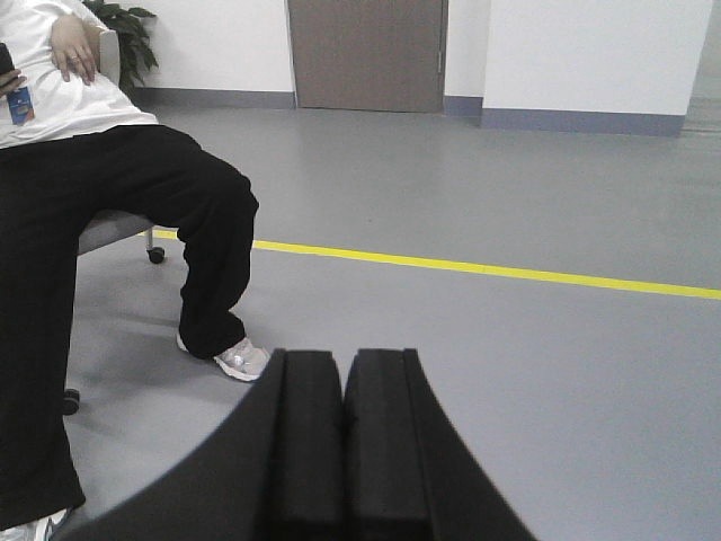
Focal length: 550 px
Okay, the spot at pixel (201,32) versus the spot at pixel (377,476): which one's closer to the camera? Answer in a sentence.

In this photo, of the spot at pixel (201,32) and the spot at pixel (377,476), the one closer to the camera is the spot at pixel (377,476).

Okay, the spot at pixel (42,152) versus the spot at pixel (269,286): which one's closer to the camera? Answer in a sentence.

In this photo, of the spot at pixel (42,152) and the spot at pixel (269,286), the one closer to the camera is the spot at pixel (42,152).

Okay, the spot at pixel (438,299) versus the spot at pixel (29,38): which one's closer to the camera? Answer in a sentence.

In this photo, of the spot at pixel (438,299) and the spot at pixel (29,38), the one closer to the camera is the spot at pixel (29,38).

Checking: how far is the spot at pixel (149,349) from my camera right now, in metres? Answer in a sentence.

The spot at pixel (149,349) is at a depth of 1.52 metres.

